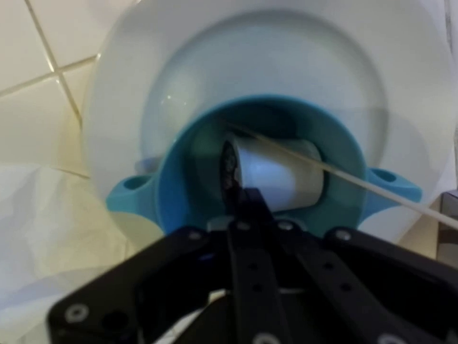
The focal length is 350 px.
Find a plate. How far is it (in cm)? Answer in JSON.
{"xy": [351, 55], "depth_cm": 19.1}
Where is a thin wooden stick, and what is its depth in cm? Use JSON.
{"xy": [330, 170], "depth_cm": 17.2}
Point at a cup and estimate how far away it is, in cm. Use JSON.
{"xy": [158, 201], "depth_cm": 16.5}
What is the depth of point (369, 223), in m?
0.228
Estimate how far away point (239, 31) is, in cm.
19.1
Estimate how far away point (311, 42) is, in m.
0.191
